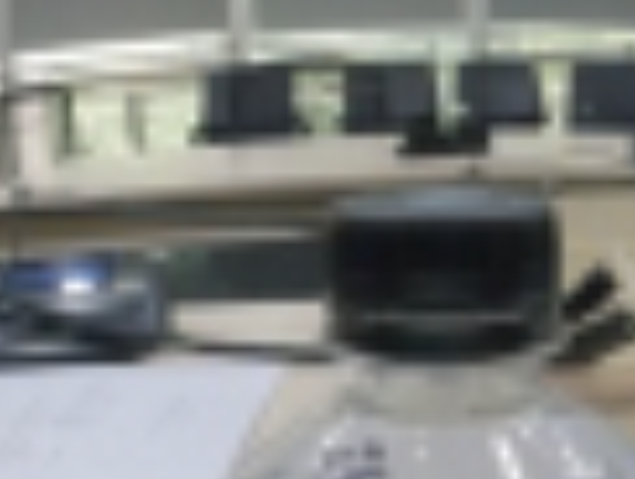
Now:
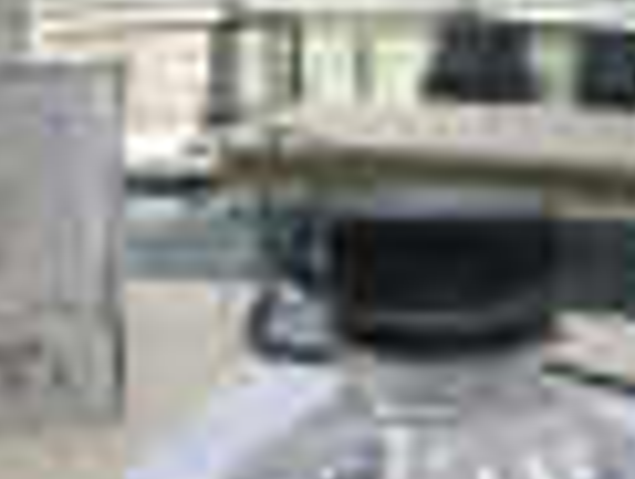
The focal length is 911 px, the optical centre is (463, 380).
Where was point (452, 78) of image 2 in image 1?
[222, 125]
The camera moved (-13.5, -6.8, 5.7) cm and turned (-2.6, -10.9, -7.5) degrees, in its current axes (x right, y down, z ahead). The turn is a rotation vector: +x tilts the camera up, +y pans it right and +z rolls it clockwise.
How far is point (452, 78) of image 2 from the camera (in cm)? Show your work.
In image 1: (222, 125)
Lens distortion: too large to triangulate
Estimated depth ≈ 447.9 cm
